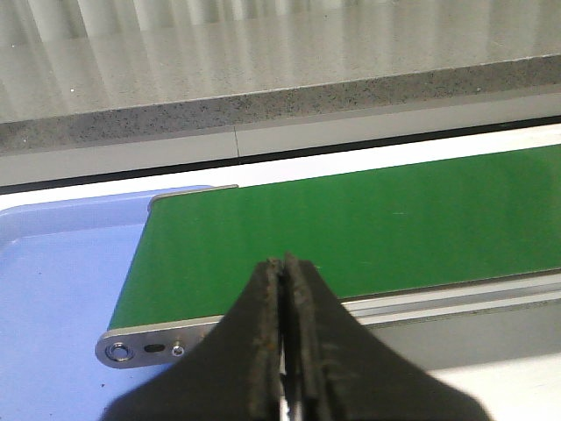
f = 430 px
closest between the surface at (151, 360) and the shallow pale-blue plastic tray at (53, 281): surface at (151, 360)
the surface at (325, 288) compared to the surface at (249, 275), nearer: surface at (325, 288)
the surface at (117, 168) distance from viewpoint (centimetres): 57
